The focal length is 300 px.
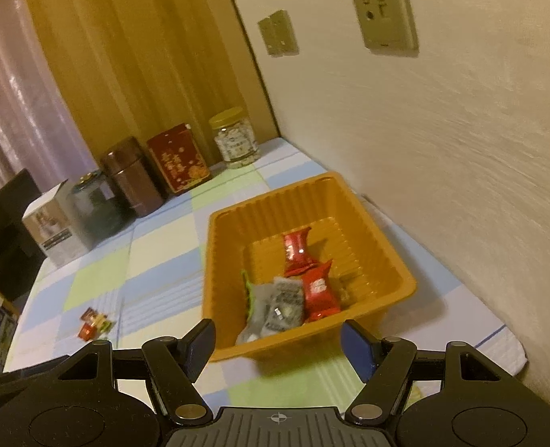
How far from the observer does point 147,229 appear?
2.231 ft

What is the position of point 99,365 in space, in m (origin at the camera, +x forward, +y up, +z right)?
(0.066, -0.038, -0.048)

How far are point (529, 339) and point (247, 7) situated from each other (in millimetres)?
814

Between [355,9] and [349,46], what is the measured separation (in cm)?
6.2

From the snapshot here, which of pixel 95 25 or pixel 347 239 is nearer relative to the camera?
pixel 347 239

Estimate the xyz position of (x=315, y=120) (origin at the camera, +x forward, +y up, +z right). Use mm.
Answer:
(570, 206, 79)

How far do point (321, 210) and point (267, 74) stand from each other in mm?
446

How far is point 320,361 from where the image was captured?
292 millimetres

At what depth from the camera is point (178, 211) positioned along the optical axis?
0.698 m

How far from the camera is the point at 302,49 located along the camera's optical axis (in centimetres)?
46.3

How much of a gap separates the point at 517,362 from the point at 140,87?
912 mm

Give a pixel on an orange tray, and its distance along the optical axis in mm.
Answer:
(363,219), 355 mm

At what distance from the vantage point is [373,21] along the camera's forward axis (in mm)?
254

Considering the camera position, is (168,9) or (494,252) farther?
(168,9)

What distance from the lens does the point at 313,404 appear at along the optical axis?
254 millimetres

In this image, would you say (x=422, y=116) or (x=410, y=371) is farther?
(x=422, y=116)

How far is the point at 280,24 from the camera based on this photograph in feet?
1.548

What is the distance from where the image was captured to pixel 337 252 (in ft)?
1.370
